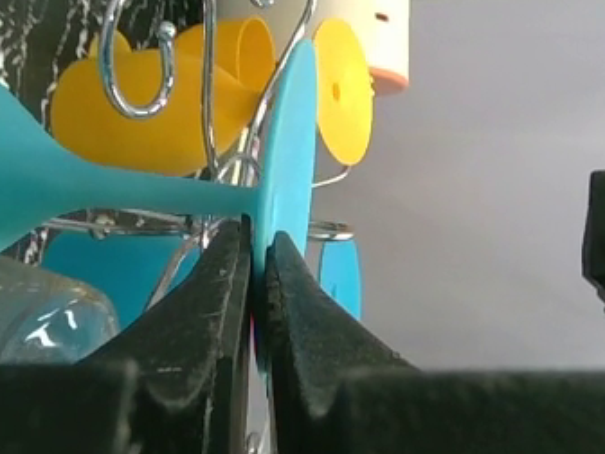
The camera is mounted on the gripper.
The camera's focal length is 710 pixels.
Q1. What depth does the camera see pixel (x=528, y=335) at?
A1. about 882 millimetres

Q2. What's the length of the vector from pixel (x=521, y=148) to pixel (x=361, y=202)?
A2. about 230 millimetres

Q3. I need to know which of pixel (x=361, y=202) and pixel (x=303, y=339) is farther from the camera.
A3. pixel (x=361, y=202)

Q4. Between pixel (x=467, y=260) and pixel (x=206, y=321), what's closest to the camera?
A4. pixel (x=206, y=321)

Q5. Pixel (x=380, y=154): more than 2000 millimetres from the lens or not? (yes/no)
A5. no

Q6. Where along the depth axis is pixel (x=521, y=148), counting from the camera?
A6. about 958 millimetres

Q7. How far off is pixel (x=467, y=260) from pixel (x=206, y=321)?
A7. about 873 millimetres

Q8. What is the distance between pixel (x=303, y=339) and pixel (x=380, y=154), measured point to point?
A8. about 956 millimetres

